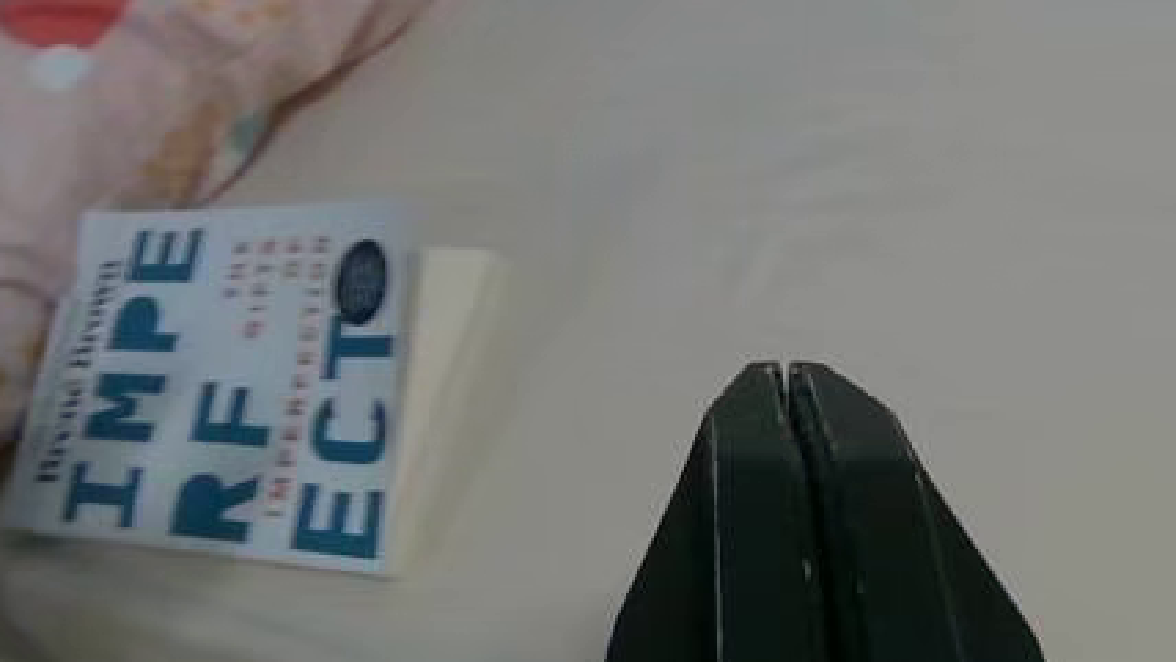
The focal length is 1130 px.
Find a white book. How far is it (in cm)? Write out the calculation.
Position in the image: (256, 388)
Edges: (227, 553), (269, 206)
Size in pixels = √((269 - 227)² + (553 - 206)²) = 350 px
Actual size ≈ 14.1 cm
Distance from the camera = focal length · actual size / size in pixels = 1130 · 14.1 / 350 = 45.5 cm
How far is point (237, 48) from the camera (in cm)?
56.2
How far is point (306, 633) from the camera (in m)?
0.395
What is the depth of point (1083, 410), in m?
0.374
